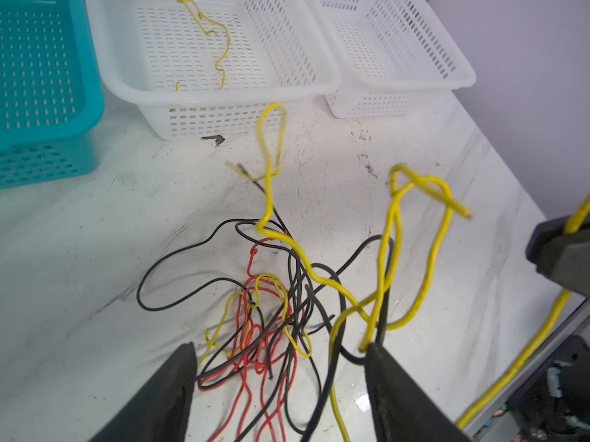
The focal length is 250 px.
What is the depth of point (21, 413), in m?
0.201
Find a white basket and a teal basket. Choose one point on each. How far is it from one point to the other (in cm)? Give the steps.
White basket: at (154, 49), depth ≈ 37.8 cm
Teal basket: at (19, 105), depth ≈ 29.3 cm
Difference across the image ≈ 16.3 cm
Depth difference = 37.8 − 29.3 = 8.5 cm
Straight-line distance = √(difference across the image² + depth difference²) = √(16.3² + 8.5²) = 18.4 cm
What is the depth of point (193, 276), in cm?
27.6
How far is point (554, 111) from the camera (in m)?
0.494
